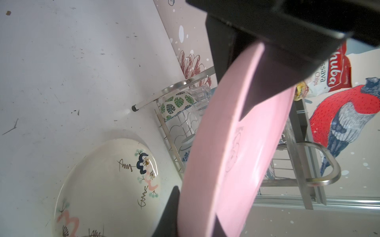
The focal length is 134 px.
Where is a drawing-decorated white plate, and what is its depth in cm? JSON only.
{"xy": [107, 184], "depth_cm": 25.2}
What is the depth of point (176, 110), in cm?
31.4
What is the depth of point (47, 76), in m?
0.234
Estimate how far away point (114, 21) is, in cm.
38.1
